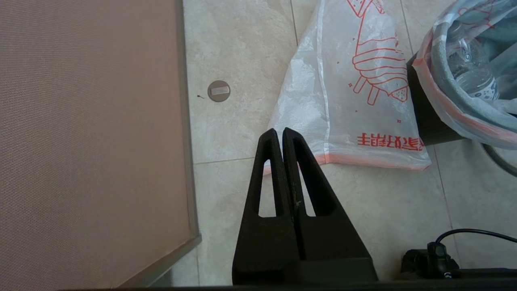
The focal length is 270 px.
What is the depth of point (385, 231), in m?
0.625
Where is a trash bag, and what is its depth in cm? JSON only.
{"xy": [345, 104], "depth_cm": 57.5}
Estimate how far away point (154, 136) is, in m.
0.455
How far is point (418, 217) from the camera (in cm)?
62.9
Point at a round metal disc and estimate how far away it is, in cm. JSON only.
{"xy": [218, 88], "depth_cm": 69.9}
